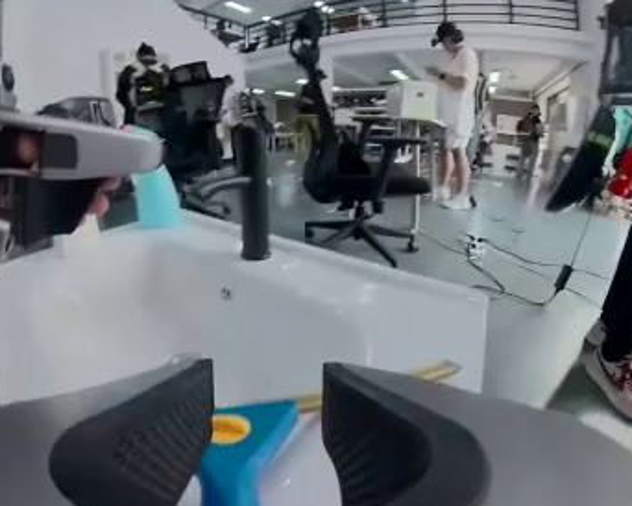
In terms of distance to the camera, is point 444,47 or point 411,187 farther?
point 444,47

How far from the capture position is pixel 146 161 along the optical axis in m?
0.138

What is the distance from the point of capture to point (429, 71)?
227.1 cm

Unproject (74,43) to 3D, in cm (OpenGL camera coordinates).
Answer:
(-296.8, 264.8, -213.8)

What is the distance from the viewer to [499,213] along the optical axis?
257.6 centimetres

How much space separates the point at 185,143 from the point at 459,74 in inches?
93.93

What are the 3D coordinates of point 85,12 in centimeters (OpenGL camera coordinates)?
(-286.7, 312.3, -206.8)

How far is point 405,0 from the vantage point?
15.379 feet

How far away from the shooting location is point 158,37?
3130 mm

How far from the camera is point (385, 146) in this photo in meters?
1.100

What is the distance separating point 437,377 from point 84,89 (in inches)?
172.84

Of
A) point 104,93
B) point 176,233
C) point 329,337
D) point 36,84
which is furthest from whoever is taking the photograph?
point 104,93

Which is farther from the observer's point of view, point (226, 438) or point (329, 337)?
point (329, 337)

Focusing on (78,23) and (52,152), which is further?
(78,23)

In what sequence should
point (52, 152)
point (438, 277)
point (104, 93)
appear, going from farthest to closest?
point (104, 93) → point (438, 277) → point (52, 152)

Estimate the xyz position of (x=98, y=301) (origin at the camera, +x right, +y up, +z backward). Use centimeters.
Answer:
(-27.3, -7.0, -29.1)

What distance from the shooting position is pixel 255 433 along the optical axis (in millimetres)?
141

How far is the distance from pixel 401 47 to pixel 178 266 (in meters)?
6.668

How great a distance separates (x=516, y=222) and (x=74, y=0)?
562.9 cm

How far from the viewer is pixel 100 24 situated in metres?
2.318

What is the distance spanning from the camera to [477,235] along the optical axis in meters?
1.992

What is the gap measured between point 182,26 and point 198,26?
15.82 inches

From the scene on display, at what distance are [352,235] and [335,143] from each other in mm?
578
